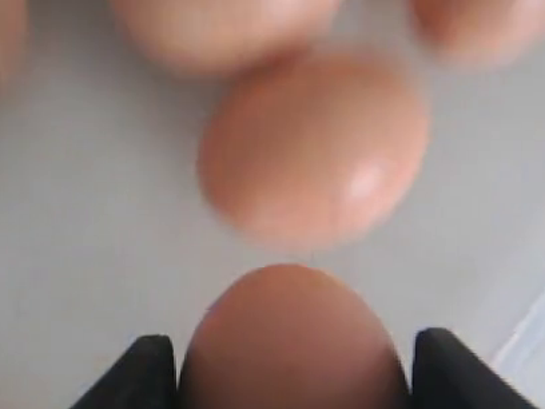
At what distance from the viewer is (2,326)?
7.45 inches

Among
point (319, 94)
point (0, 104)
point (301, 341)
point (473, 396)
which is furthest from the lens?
point (0, 104)

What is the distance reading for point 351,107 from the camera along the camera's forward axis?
0.506ft

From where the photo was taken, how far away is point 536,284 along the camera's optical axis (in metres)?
0.218

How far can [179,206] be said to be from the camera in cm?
19.3

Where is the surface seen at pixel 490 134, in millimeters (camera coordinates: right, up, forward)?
(69, 22, 207)

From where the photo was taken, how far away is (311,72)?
153 millimetres

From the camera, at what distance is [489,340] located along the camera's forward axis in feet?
0.715

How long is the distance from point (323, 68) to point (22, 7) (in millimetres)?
70

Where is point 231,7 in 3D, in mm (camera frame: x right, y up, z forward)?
(-9, 43, 142)

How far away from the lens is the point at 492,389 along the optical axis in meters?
0.092

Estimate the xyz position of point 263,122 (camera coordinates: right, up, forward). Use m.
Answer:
(-0.002, 0.019, 0.155)

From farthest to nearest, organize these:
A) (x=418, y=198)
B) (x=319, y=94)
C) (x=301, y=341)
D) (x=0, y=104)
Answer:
(x=418, y=198) → (x=0, y=104) → (x=319, y=94) → (x=301, y=341)

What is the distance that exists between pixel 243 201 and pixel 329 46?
0.063 metres

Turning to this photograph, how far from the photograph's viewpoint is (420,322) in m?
0.213

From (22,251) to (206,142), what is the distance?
0.066m

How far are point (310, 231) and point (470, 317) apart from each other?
86mm

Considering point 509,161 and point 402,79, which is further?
point 509,161

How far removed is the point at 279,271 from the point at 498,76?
11.8 centimetres

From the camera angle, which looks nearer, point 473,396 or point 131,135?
point 473,396

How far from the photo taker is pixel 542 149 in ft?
0.692

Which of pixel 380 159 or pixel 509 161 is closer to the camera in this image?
pixel 380 159

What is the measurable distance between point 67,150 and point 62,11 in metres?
0.037
